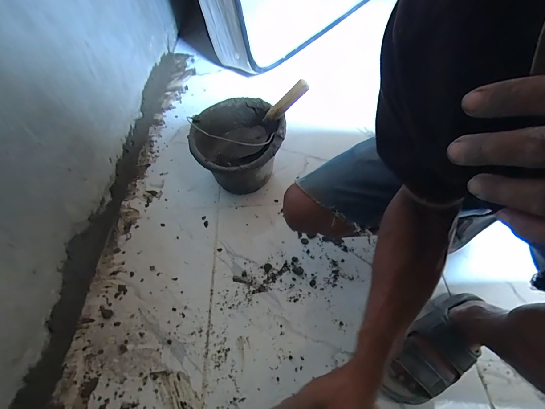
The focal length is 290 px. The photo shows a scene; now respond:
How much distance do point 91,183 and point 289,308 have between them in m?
0.511

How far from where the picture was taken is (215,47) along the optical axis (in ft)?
3.387

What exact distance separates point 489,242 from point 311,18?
98.6cm

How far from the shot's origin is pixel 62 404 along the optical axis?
508mm

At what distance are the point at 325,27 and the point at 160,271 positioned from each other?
114.7 cm

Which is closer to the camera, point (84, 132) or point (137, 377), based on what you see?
point (137, 377)

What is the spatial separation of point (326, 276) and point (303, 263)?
5.7 cm

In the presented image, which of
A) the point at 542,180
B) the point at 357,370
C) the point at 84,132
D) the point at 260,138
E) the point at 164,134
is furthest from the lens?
the point at 164,134

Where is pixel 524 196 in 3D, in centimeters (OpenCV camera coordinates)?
(12.7, -0.4, 14.4)

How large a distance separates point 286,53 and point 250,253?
835mm

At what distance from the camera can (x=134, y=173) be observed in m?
0.810

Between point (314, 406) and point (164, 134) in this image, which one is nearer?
point (314, 406)

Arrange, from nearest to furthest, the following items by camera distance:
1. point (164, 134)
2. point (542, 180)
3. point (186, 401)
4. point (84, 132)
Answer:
1. point (542, 180)
2. point (186, 401)
3. point (84, 132)
4. point (164, 134)

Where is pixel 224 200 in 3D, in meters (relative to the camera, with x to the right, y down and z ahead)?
(-0.127, -0.010, 0.756)

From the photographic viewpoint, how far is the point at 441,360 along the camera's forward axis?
1.594ft

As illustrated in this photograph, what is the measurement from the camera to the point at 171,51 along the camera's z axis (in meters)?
1.170

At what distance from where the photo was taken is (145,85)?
3.028ft

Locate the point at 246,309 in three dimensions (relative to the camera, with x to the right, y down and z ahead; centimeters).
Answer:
(-5.4, 22.0, 59.8)

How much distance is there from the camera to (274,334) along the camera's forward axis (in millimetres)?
569

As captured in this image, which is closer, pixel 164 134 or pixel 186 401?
pixel 186 401

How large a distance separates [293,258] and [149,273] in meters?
0.327

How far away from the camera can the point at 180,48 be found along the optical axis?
1171mm

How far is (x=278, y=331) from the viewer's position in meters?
0.571
